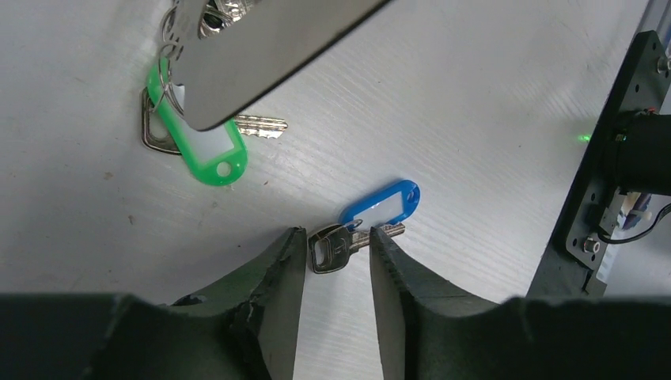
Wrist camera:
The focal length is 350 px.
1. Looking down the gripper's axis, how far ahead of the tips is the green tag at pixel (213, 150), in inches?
The axial distance from the jaws to the green tag at pixel (213, 150) is 0.3 in.
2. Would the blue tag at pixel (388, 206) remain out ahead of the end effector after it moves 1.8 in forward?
no
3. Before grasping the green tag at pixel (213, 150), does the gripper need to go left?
yes
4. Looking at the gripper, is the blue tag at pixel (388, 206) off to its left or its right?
Aligning the TCP with the blue tag at pixel (388, 206) requires a shift to the right.
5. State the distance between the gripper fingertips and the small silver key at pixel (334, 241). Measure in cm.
From the fingertips, the distance to the small silver key at pixel (334, 241) comes to 0.7 cm.
